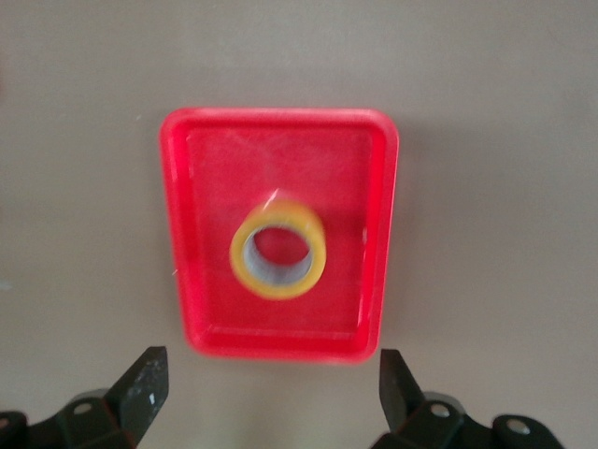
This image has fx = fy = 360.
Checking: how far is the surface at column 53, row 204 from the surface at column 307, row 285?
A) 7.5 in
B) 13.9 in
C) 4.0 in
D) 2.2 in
B)
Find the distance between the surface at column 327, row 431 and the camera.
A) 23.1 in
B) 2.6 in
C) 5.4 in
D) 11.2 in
A)
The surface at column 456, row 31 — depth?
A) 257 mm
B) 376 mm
B)
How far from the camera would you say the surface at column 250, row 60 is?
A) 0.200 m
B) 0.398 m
B)
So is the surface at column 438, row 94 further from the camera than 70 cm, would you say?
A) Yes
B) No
B)
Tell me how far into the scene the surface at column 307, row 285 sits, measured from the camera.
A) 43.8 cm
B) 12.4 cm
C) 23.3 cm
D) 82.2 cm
A)
